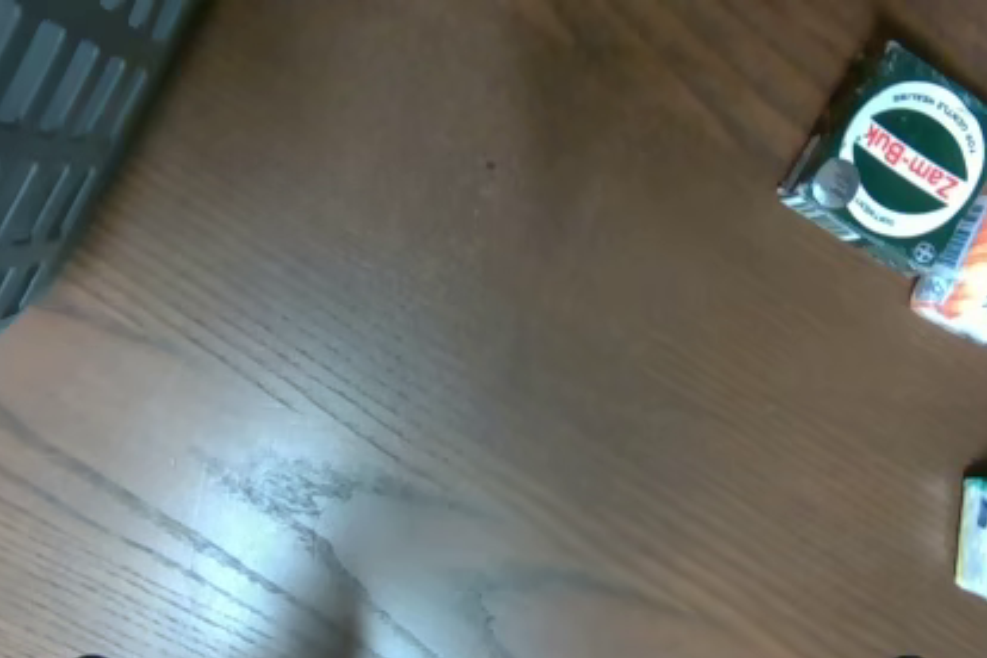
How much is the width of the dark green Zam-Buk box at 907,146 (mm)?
Approximately 70 mm
